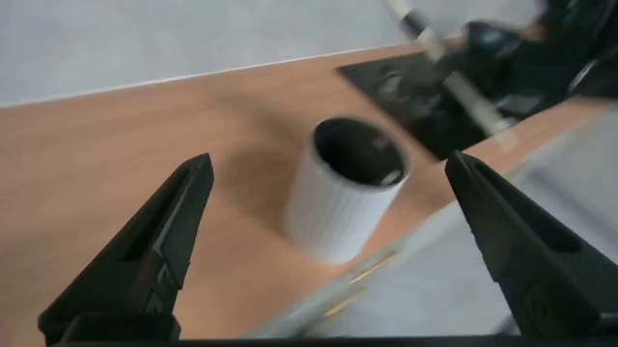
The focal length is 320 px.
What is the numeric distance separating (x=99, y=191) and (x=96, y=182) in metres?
0.02

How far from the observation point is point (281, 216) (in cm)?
57.5

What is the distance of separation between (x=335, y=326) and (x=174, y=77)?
1.06 metres

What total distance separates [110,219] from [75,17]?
14.39 inches

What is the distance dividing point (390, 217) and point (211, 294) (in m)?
0.37

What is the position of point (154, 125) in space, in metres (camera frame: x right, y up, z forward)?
(-0.314, 0.103, 0.642)

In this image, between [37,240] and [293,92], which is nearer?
[37,240]

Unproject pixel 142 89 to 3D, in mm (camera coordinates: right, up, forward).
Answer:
(-372, 196, 704)

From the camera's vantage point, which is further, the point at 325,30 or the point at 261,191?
the point at 325,30

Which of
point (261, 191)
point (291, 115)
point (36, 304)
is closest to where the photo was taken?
point (36, 304)

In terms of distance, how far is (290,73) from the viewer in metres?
0.89

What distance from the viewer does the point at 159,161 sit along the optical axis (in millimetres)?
588

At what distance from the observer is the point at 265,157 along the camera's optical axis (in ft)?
2.17

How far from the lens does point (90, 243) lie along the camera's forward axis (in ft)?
1.52

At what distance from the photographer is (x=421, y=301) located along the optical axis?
4.682 feet

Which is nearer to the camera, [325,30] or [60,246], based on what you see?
[60,246]

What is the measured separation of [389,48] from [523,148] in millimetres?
568

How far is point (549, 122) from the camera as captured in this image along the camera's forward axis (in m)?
1.09

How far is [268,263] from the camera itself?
1.686 ft

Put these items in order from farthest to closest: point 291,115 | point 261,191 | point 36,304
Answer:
point 291,115, point 261,191, point 36,304

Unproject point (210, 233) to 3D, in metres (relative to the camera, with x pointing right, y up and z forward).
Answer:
(-0.162, -0.097, 0.521)

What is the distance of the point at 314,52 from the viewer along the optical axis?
38.22 inches

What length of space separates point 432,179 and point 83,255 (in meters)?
0.70
